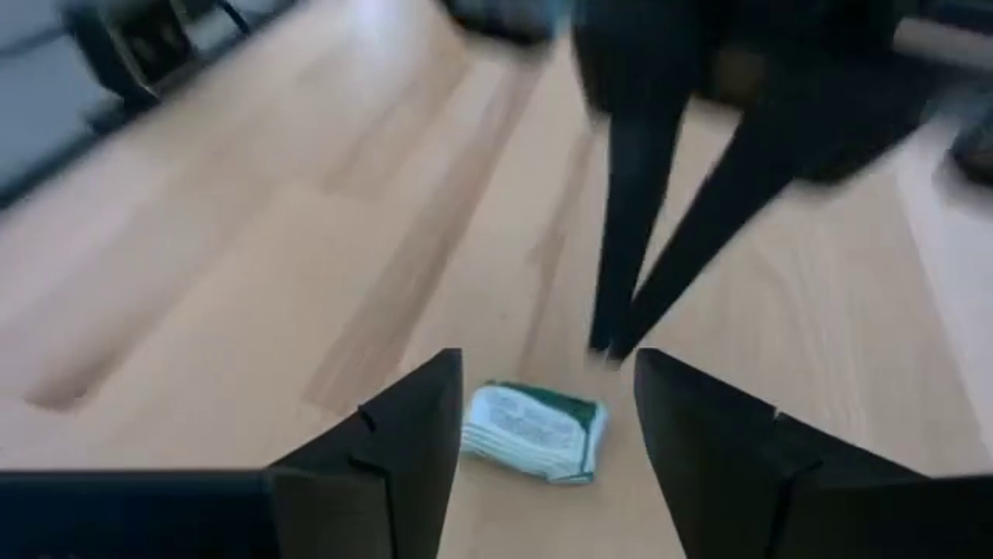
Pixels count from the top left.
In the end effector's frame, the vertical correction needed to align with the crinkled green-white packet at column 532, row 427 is 0.05 meters down.
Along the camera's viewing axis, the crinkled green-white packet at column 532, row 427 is 0.17 meters out.
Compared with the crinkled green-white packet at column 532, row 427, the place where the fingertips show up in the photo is higher.
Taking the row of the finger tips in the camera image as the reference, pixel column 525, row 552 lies below it.
